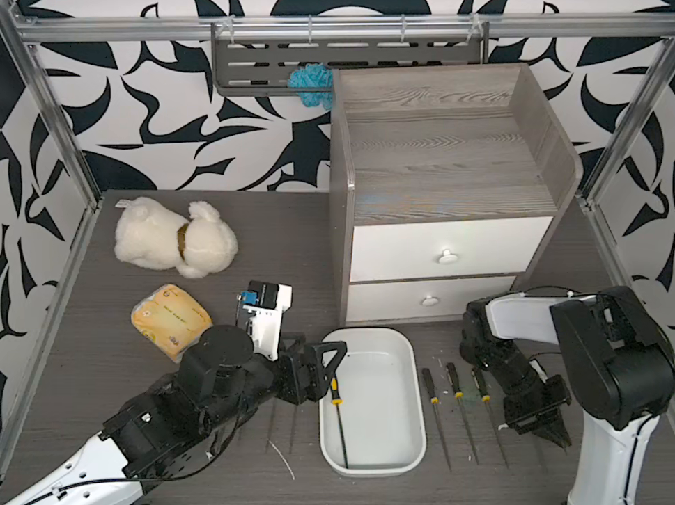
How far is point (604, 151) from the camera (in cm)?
118.3
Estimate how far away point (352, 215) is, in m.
0.740
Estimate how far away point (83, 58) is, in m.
1.001
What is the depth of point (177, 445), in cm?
51.4
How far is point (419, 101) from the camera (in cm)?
89.6
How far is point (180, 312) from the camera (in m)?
0.978
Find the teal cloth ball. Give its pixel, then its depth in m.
(314, 83), 0.921 m
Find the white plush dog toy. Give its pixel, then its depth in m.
(149, 235), 0.999 m
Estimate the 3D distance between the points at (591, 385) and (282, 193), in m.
0.830
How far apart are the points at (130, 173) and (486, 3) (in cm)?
82.9
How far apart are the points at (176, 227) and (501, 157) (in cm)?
61.0
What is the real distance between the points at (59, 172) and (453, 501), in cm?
101.2
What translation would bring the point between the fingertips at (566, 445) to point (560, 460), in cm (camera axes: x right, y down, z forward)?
0.0, 3.3, 2.3
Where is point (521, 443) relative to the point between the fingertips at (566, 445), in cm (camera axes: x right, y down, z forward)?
-5.7, 1.1, 3.8
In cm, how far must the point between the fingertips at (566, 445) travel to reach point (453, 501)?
20.1
